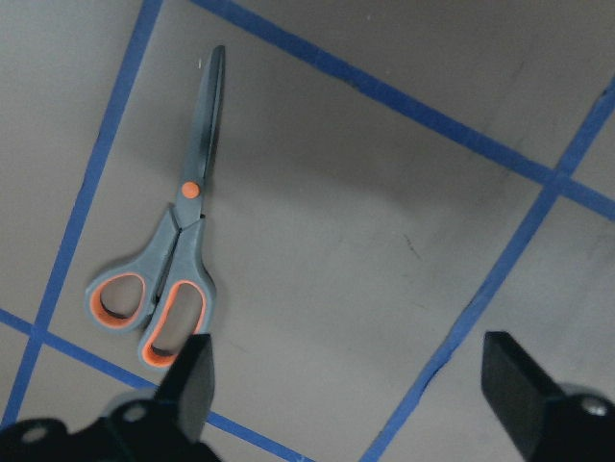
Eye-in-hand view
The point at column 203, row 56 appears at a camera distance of 254 millimetres.
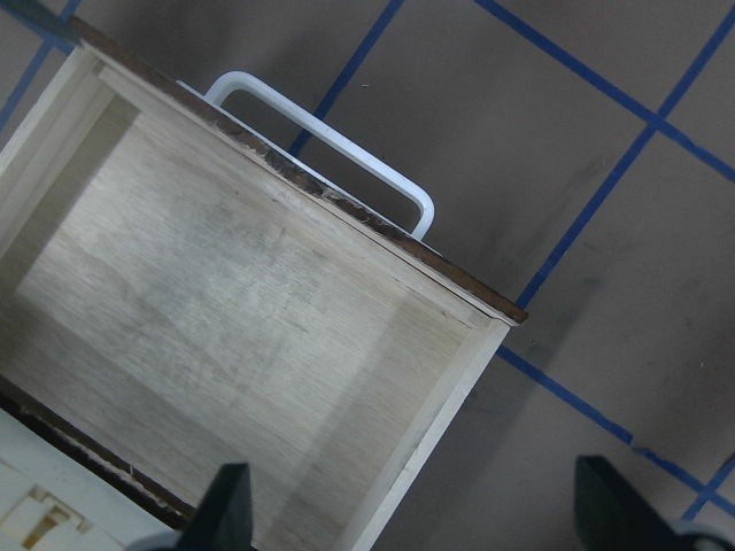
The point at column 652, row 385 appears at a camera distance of 478 millimetres.
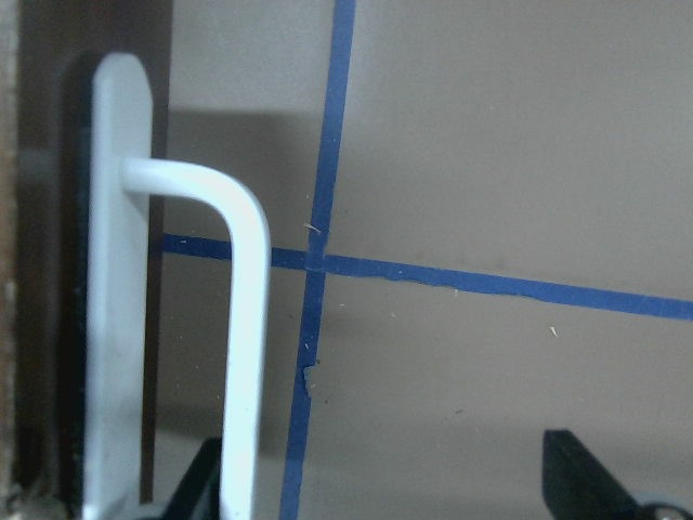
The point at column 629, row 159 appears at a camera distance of 245 millimetres.
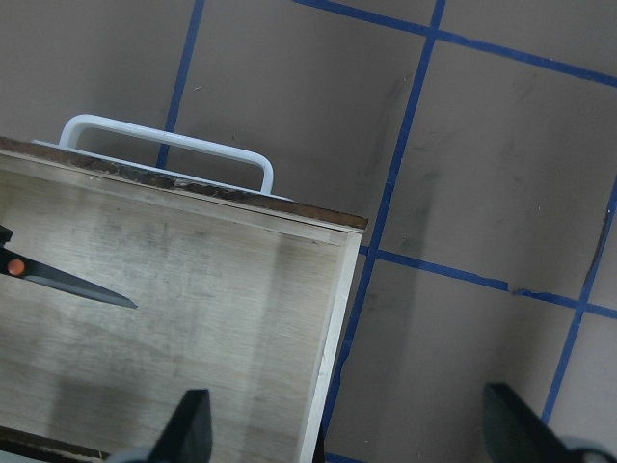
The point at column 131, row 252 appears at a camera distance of 383 millimetres.
